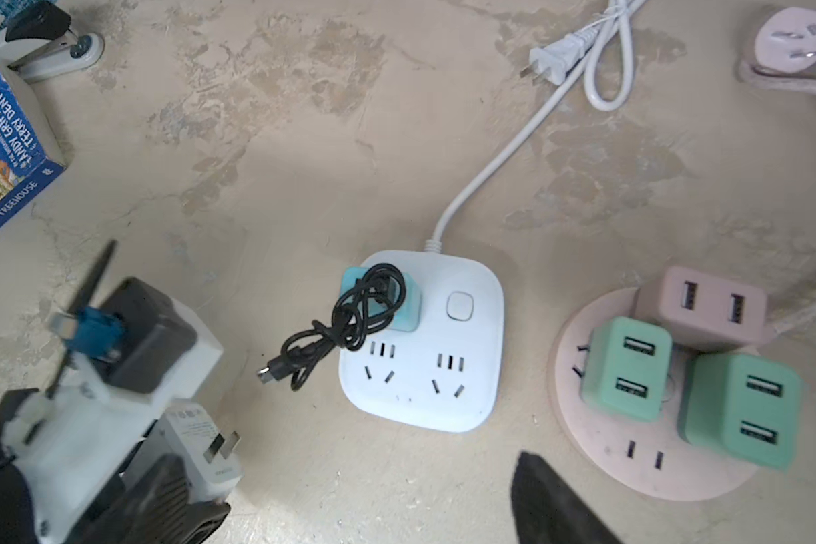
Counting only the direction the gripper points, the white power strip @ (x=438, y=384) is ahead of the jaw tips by 0.139m.
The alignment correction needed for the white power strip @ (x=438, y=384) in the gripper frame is 0.055m right and 0.109m down.
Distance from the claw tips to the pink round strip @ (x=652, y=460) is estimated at 0.213m.
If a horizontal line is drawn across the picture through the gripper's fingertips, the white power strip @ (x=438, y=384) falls above it.
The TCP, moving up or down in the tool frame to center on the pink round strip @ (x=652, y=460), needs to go 0.113m down.
